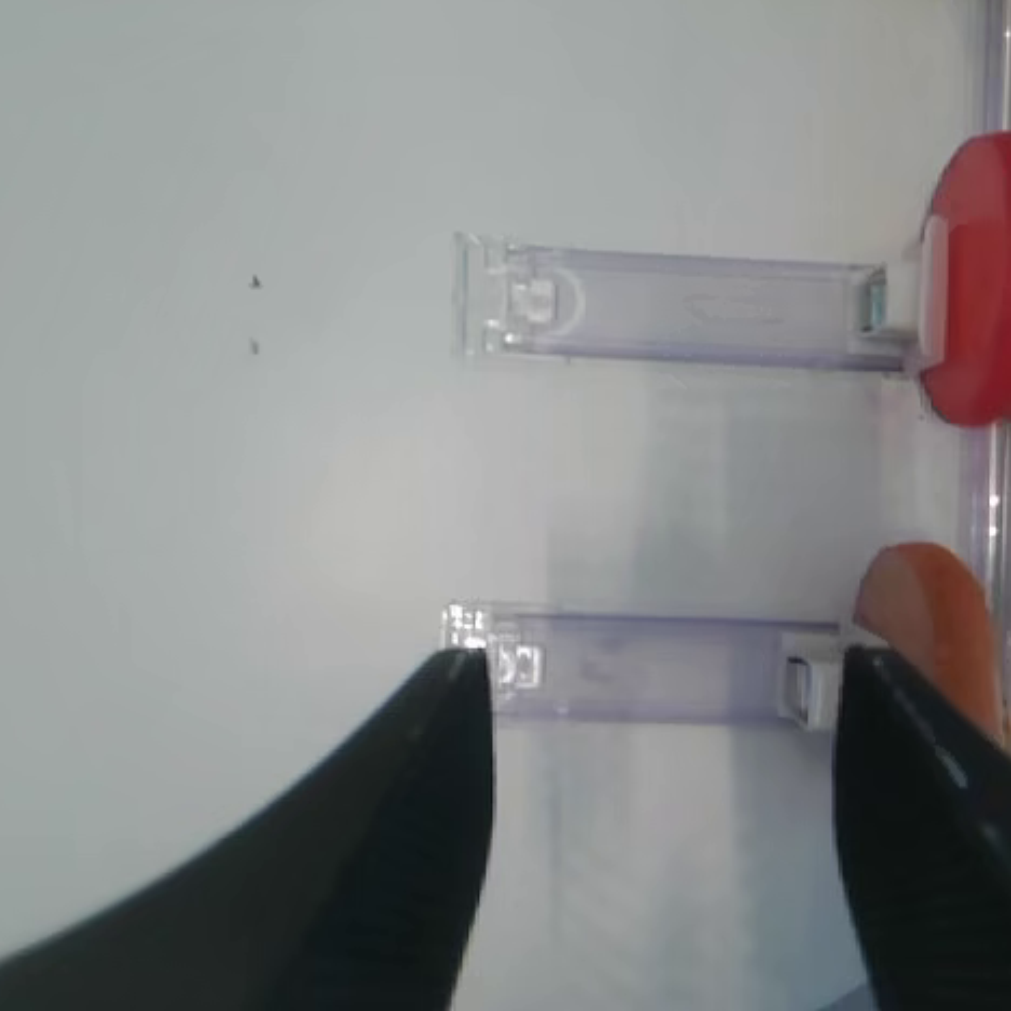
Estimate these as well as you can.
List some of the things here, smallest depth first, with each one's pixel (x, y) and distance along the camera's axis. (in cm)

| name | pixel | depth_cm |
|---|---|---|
| brown toy sausage | [919, 597] | 27.2 |
| clear plastic rail | [549, 664] | 33.7 |
| clear plastic rail | [510, 297] | 33.8 |

